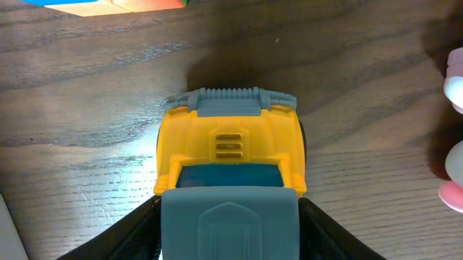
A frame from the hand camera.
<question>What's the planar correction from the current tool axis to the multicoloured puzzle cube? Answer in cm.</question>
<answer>Left 6.5 centimeters and up 7.6 centimeters</answer>
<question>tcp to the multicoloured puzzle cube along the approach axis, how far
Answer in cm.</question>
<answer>4.5 centimeters</answer>
